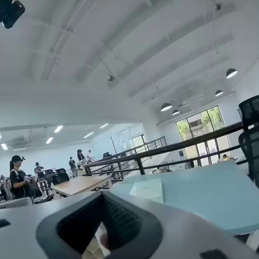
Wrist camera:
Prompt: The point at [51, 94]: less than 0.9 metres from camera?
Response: No.

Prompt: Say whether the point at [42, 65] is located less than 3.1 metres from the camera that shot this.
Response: Yes.

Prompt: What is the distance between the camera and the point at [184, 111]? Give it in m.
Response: About 6.91 metres.

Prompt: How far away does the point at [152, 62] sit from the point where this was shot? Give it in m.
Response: Roughly 3.85 metres from the viewpoint.

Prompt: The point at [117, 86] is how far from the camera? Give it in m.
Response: 4.58 metres or so.

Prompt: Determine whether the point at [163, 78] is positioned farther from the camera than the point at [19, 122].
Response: Yes.

